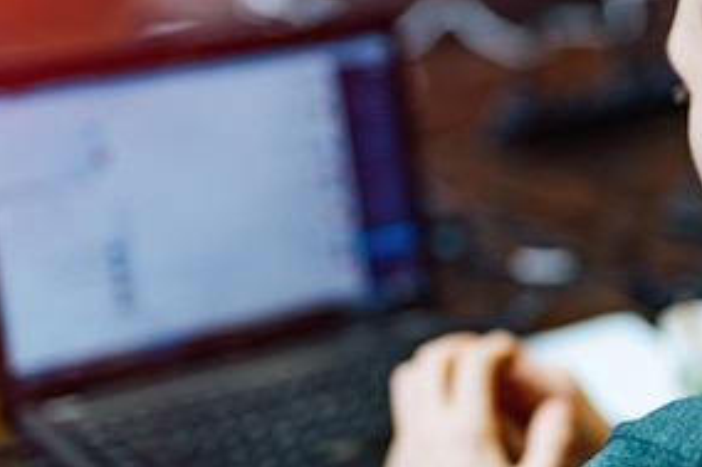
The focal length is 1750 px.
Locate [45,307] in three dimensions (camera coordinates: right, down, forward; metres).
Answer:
(-0.24, 0.06, 1.37)

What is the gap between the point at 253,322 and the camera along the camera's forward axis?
1468mm

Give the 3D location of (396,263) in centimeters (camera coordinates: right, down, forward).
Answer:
(4, 3, 153)

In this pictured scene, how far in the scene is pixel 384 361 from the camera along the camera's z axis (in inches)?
57.1

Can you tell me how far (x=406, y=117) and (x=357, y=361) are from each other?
0.22 metres

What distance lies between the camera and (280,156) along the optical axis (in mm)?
1474

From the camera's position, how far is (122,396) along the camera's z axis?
1.38 metres

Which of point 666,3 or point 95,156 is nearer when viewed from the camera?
point 95,156

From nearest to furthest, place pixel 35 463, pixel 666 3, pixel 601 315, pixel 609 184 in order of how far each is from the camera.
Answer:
1. pixel 35 463
2. pixel 601 315
3. pixel 609 184
4. pixel 666 3

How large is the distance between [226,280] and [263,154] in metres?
0.11

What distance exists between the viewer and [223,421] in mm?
1356

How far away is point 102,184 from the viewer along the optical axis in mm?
1385

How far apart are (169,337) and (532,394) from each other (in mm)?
332

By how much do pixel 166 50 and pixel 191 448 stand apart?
1.07 ft

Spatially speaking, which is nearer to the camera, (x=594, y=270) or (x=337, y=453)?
(x=337, y=453)

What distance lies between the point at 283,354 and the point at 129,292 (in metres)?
0.14

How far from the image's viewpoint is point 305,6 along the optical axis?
224cm

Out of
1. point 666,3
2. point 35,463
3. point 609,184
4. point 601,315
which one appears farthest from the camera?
point 666,3

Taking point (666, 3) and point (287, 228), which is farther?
point (666, 3)

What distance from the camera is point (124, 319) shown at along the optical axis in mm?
1406

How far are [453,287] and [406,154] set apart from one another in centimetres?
19

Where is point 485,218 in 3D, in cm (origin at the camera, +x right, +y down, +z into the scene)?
(14, -2, 180)

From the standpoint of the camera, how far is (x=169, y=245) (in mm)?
1423
